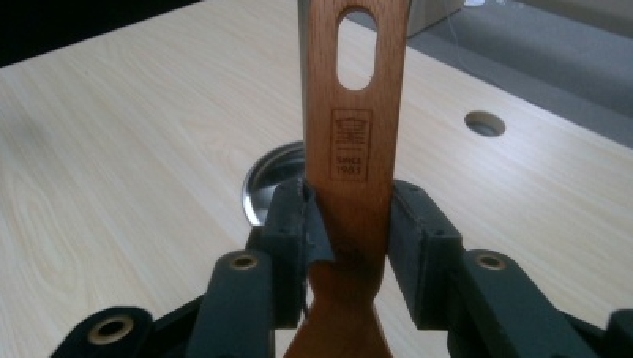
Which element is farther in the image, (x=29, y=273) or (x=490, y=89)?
(x=490, y=89)

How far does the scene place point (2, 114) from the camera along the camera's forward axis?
423 millimetres

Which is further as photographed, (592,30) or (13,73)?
(592,30)

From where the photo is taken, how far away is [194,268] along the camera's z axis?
29.8cm

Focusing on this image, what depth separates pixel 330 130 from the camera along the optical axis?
0.295 feet

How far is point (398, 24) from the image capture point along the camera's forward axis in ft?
0.274

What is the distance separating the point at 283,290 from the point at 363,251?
0.030m

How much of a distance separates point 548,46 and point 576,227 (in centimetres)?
186.1

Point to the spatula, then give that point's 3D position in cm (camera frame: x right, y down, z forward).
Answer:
(351,144), at (0.9, -0.9, 9.0)

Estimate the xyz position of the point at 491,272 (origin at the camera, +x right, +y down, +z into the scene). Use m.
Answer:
(0.034, 0.018, 0.067)

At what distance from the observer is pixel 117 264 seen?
0.984 feet

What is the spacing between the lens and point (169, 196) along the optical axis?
0.348 meters

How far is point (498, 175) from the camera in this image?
374mm

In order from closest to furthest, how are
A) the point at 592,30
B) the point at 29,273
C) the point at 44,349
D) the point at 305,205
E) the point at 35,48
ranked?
the point at 305,205, the point at 44,349, the point at 29,273, the point at 35,48, the point at 592,30

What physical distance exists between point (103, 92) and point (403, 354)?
472 millimetres

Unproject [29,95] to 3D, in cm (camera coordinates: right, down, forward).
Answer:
(-37.9, -11.1, 44.7)

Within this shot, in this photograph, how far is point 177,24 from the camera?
57.1 centimetres

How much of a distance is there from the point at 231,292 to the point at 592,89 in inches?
78.54
